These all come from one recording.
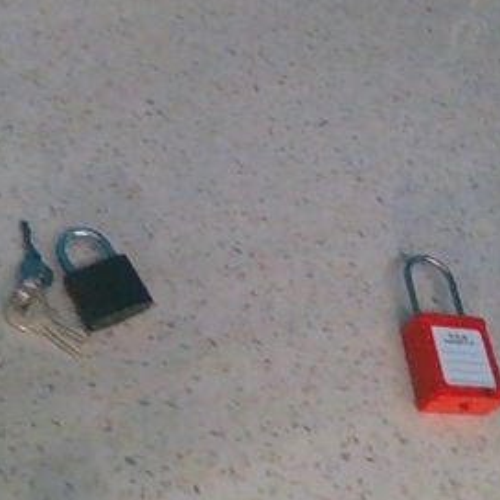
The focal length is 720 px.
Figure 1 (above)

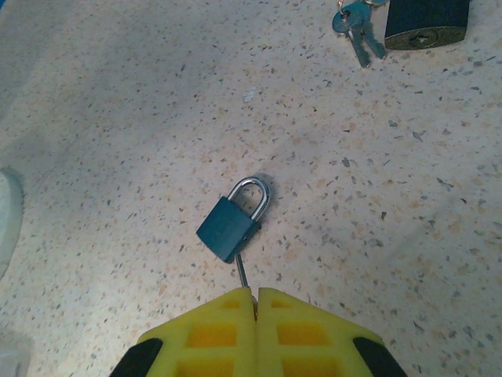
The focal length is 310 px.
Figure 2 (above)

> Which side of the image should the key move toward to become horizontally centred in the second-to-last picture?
right
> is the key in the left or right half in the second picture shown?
right
